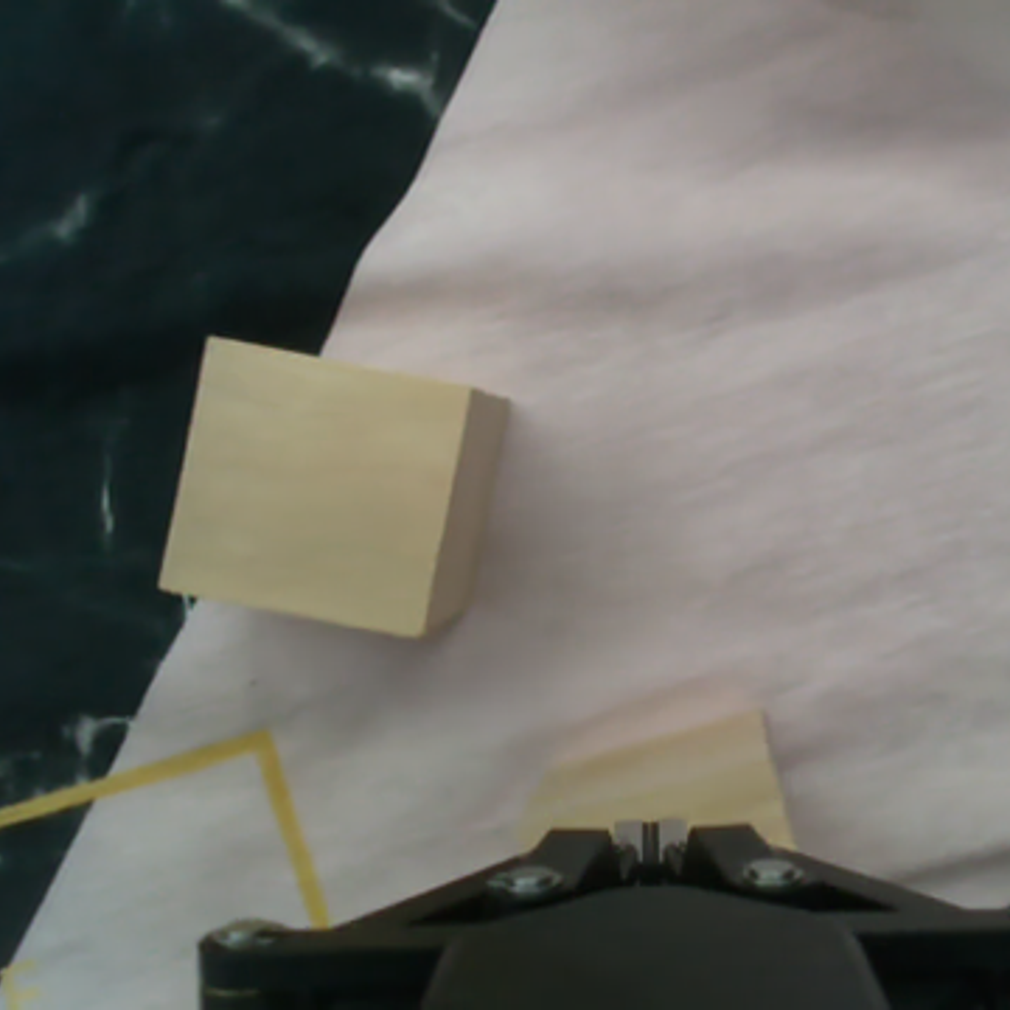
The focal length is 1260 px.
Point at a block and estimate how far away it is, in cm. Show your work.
Pixel: (338, 475)
Edges: (309, 616), (359, 368)
Size in the image = √((359 − 309)² + (616 − 368)²) = 253 px
Actual size ≈ 5.7 cm
Depth = focal length × actual size / size in the image = 1260 × 5.7 / 253 = 28.4 cm
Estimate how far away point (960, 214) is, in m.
0.34
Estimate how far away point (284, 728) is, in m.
0.34
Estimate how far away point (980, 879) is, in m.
0.34
